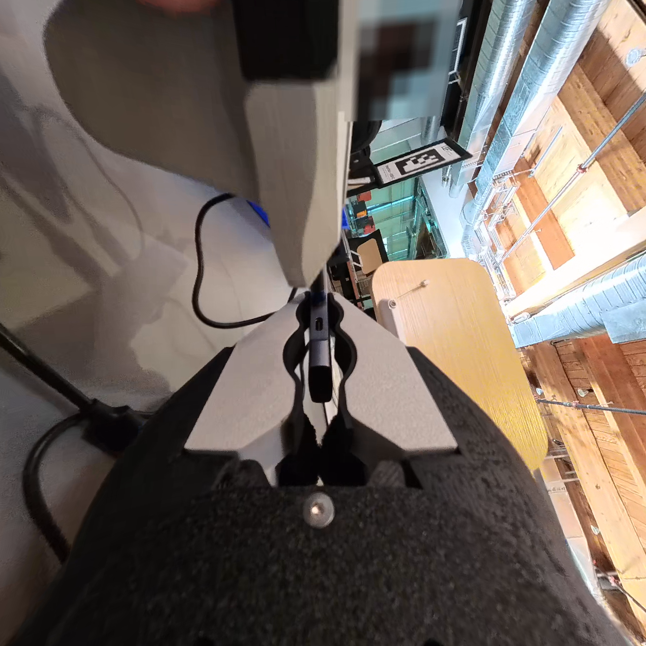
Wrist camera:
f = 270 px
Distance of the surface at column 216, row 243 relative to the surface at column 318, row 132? 0.19 m
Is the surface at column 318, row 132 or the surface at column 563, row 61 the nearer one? The surface at column 318, row 132
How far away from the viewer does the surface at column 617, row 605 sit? 4.13 m
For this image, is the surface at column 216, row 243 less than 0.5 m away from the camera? Yes
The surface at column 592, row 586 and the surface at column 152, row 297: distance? 6.67 m
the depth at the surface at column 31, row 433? 0.08 m
